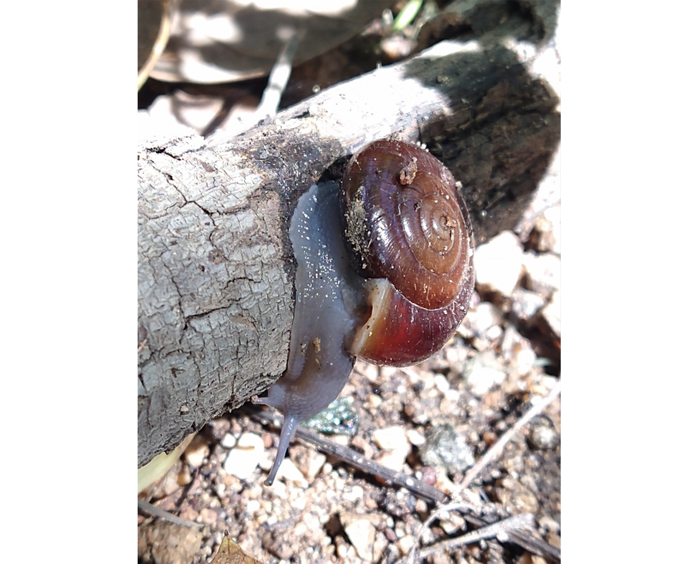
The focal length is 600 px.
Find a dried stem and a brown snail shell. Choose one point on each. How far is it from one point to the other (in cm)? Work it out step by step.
Dried stem: at (509, 436), depth ≈ 10.6 cm
Brown snail shell: at (406, 251), depth ≈ 7.7 cm
Offset across the image ≈ 3.7 cm
Depth offset = 10.6 − 7.7 = 2.9 cm
Total distance = √(offset across the image² + depth offset²) = √(3.7² + 2.9²) = 4.7 cm
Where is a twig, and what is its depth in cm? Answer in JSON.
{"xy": [360, 461], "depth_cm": 9.8}
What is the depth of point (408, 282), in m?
0.078
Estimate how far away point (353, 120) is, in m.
0.087
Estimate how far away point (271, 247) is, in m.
0.073
